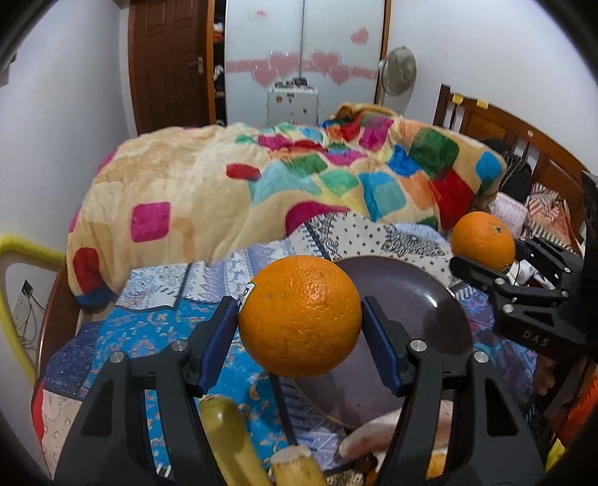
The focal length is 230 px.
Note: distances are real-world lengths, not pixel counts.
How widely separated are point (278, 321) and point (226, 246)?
30.9 cm

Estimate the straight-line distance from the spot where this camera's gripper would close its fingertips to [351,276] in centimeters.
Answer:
13.4

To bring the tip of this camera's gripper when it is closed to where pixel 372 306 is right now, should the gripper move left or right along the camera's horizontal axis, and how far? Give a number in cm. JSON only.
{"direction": "right", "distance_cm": 3.3}

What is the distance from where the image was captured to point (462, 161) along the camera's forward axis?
48.6 centimetres

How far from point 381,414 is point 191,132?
34.93 inches

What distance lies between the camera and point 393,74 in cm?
122.2

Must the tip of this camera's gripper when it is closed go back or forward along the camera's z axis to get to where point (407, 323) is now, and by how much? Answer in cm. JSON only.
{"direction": "forward", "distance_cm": 7.9}

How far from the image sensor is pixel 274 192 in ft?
1.311

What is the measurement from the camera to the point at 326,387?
161 mm

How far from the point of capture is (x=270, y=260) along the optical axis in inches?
13.98

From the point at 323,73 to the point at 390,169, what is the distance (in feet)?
5.107

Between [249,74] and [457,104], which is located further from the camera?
[249,74]

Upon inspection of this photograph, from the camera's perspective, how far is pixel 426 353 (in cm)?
6.5

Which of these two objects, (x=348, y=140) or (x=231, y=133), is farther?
(x=348, y=140)

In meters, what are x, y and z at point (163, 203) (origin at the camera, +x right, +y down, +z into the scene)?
(-0.270, -0.075, 0.396)

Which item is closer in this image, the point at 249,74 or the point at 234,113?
the point at 249,74

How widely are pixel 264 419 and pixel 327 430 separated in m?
0.052

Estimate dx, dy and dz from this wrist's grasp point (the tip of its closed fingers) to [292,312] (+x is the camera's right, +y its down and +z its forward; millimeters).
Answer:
(-3, -6, -39)

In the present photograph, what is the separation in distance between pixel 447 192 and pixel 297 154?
0.442 m

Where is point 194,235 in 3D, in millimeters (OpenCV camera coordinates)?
(-184, -10, 375)

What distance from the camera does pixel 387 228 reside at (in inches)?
13.82

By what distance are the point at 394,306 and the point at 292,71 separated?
1.943m

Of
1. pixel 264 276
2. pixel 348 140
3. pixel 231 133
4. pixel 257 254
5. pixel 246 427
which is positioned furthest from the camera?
pixel 348 140

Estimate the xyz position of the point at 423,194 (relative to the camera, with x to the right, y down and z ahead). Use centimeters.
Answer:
(30.6, -11.7, 50.4)

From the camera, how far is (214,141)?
0.656 metres

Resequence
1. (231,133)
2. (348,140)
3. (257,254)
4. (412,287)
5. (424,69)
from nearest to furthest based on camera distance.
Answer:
(412,287) → (257,254) → (231,133) → (348,140) → (424,69)

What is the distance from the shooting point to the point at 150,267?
31.2 centimetres
